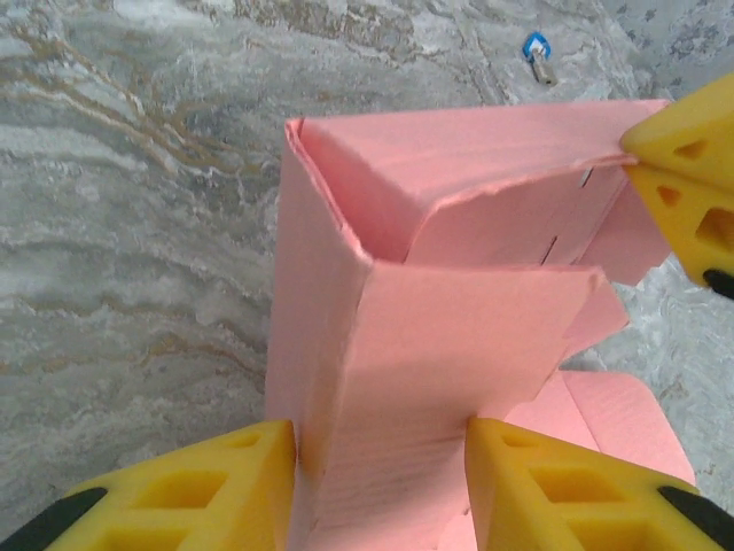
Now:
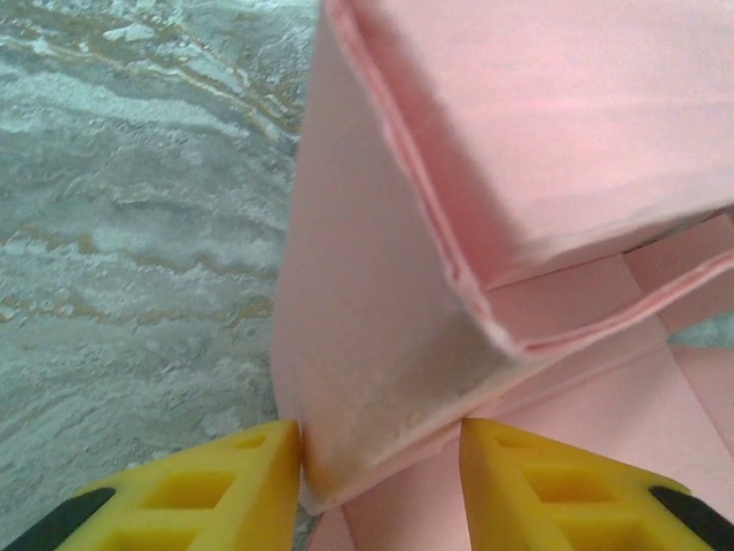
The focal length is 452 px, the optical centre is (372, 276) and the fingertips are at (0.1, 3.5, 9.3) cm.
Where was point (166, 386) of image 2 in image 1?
[79, 430]
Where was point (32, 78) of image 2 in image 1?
out of view
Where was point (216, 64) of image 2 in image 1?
[106, 89]
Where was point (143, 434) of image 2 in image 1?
[59, 480]
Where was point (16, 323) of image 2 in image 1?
out of view
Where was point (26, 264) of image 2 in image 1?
out of view
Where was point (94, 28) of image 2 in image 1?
out of view
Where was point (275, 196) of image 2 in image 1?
[178, 232]
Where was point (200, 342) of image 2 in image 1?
[111, 384]
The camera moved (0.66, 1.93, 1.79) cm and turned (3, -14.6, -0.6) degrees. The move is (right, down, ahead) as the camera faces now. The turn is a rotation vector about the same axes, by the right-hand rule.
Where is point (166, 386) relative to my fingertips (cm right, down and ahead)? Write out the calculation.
Same point in image 1: (79, 430)
Lens distortion: small
Corrected for the turn = (79, 430) rotated by (-3, 14.6, 0.6) degrees = (217, 435)
Shift in x = 217 - 166 = 51 px
Pixels from centre = 217 - 372 = -155 px
Depth = (focal length * move right - pixels from centre * move ahead) / shift = (452 * 0.66 - (-155) * 1.79) / 51 = (298.32 - (-277.45)) / 51 = 575.77 / 51 = 11.3 cm
Right of the camera = (x - centre x) * depth / focal length = (166 - 372) * 11.3 / 452 = -5.2 cm
Down from the camera = (y - centre y) * depth / focal length = (386 - 276) * 11.3 / 452 = 2.8 cm
From the fingertips = (right, down, depth) - fingertips = (-5.2, 2.8, 11.3) - (0.1, 3.5, 9.3) = (-5.3, -0.7, 2.0) cm
Between the fingers? no
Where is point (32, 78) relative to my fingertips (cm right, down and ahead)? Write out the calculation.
Same point in image 1: out of view, so can't triangulate
Depth by eye ~ 14.3 cm
Right of the camera = (x - centre x) * depth / focal length = (32 - 372) * 14.3 / 452 = -10.8 cm
Down from the camera = (y - centre y) * depth / focal length = (78 - 276) * 14.3 / 452 = -6.3 cm
From the fingertips = (right, down, depth) - fingertips = (-10.8, -6.3, 14.3) - (0.1, 3.5, 9.3) = (-10.9, -9.8, 5.0) cm
Between the fingers? no
